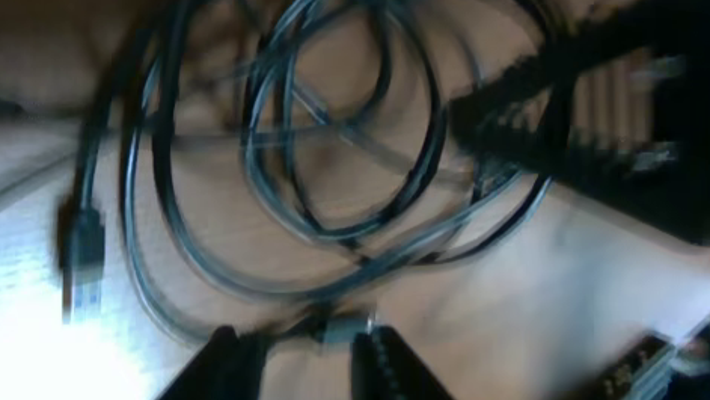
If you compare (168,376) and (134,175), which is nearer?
(134,175)

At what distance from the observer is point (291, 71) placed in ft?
0.618

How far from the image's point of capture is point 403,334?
27.7 cm

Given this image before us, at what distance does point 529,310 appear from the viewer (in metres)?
0.366

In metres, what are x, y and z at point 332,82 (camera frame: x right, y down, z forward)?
(-0.010, -0.049, 0.202)

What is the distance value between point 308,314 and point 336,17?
0.431 ft

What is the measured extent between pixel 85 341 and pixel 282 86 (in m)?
0.116

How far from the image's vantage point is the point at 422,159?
0.824 feet

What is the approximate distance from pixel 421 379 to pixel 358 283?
171 millimetres

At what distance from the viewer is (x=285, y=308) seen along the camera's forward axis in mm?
218

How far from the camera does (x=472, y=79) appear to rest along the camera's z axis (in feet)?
0.857

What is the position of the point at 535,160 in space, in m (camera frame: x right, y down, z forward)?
(0.055, -0.012, 0.155)

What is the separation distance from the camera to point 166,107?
0.160 m

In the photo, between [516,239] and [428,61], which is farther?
[516,239]

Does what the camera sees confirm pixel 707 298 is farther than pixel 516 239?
Yes

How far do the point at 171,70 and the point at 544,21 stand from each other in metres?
0.224

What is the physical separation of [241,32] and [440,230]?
156 mm

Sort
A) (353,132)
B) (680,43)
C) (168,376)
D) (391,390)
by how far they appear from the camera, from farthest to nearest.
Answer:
1. (353,132)
2. (168,376)
3. (680,43)
4. (391,390)

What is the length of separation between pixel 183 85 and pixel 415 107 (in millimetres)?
116

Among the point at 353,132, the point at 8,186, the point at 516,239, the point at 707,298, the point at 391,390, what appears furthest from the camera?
the point at 707,298

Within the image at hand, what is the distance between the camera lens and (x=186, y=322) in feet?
0.612

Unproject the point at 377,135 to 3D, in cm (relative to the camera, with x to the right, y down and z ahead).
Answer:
(1.0, -3.0, 22.7)

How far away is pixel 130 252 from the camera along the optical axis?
0.165 meters
